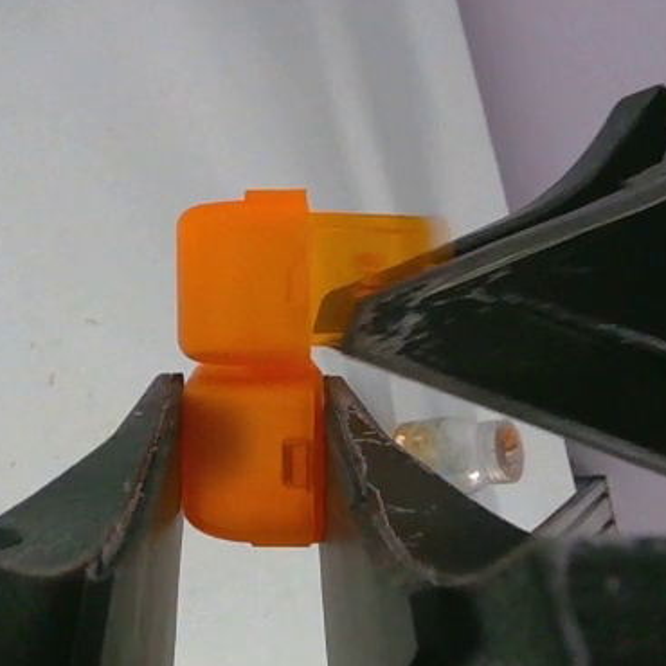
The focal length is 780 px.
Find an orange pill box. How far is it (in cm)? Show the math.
Pixel: (269, 251)
Edges: (240, 540), (312, 213)
Size in the image = √((312 - 240)² + (540 - 213)²) = 335 px
Physical size ≈ 5.4 cm
Distance from the camera = focal length × physical size / size in the image = 780 × 5.4 / 335 = 12.6 cm
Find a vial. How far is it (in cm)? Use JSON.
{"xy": [470, 449], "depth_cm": 48.3}
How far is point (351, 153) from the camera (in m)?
0.593
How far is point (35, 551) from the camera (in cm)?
7.0
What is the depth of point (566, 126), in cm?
83.7
